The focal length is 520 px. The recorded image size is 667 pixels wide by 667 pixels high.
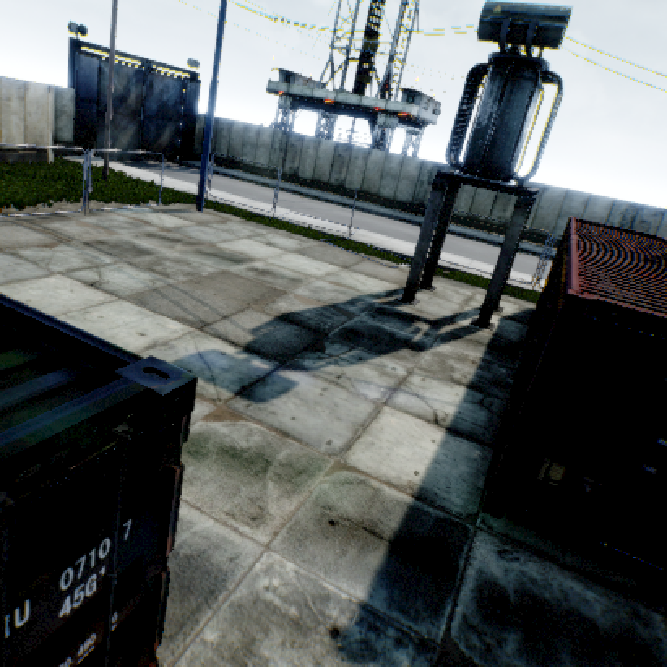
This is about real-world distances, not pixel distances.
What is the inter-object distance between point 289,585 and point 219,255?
11.9 meters

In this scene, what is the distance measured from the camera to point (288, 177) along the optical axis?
37058mm

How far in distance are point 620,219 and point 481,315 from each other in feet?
67.6

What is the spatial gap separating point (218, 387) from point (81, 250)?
24.8 ft

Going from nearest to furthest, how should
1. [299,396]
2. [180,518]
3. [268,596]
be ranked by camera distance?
[268,596], [180,518], [299,396]

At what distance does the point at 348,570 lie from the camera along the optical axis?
18.0 ft

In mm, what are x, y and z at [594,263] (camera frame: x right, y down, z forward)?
(4350, -1182, 9057)

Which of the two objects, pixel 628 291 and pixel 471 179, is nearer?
pixel 628 291

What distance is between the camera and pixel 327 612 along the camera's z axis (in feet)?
16.3

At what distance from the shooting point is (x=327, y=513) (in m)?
6.21

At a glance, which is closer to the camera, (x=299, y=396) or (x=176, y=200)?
(x=299, y=396)

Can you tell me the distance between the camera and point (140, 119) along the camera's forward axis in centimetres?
3280

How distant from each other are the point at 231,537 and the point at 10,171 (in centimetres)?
2013

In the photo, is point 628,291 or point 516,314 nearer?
point 628,291

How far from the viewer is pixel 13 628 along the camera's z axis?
1.90 m

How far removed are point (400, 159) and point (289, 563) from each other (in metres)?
31.9

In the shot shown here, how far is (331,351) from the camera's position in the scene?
10.7 metres

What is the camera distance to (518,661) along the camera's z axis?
5.01m

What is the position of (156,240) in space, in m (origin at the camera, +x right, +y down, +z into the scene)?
(-5.50, -2.88, 15.64)

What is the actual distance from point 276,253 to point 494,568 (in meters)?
12.9

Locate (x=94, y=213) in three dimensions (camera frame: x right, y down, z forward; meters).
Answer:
(-8.27, -4.17, 17.28)

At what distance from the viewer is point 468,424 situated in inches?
357

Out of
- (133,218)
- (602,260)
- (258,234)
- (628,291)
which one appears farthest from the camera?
(258,234)
